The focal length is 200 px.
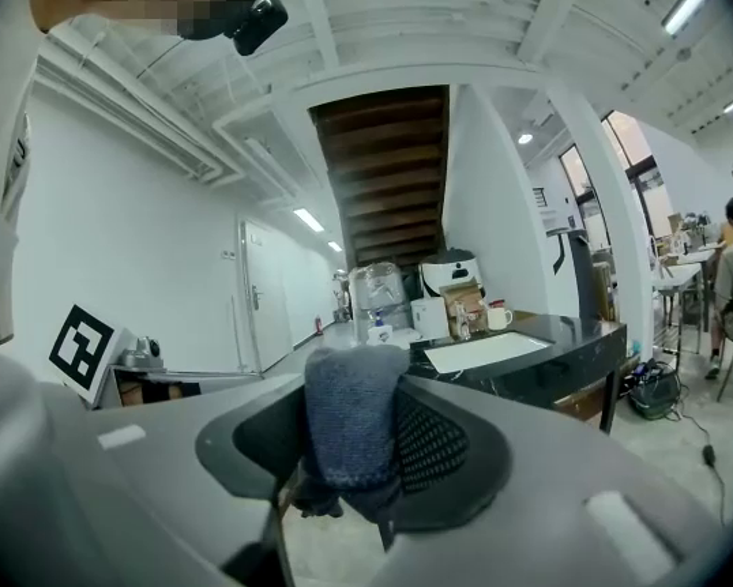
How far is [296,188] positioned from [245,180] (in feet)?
2.230

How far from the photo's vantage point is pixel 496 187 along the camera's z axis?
1342 mm

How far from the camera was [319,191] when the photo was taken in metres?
2.940

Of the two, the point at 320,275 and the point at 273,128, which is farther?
the point at 320,275

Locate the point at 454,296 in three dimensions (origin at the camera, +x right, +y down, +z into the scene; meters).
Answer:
(0.705, 0.029, 1.593)

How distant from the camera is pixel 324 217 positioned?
372.9 centimetres

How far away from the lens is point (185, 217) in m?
1.452

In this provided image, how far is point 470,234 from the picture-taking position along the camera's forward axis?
1990mm

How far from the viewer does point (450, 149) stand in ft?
6.060

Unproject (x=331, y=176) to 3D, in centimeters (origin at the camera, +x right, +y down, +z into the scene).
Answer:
(-35.6, -121.0, 190.7)

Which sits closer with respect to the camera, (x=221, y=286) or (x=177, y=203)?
(x=177, y=203)

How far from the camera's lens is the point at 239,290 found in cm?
216.9

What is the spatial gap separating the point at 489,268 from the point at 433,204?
3.711ft

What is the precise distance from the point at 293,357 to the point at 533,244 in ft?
10.782

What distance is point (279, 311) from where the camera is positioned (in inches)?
117.58

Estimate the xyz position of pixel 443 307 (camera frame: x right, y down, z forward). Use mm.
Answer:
(597, 111, 1557)

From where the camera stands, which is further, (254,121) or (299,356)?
(299,356)

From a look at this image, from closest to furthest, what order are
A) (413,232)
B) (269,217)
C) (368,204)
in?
(368,204)
(413,232)
(269,217)

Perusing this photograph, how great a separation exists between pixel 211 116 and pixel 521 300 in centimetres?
295.6

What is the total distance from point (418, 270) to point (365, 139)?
4.668 feet

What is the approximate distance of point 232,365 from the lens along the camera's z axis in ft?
6.126

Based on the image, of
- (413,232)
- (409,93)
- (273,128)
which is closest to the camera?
(409,93)

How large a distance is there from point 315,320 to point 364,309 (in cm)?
268.3
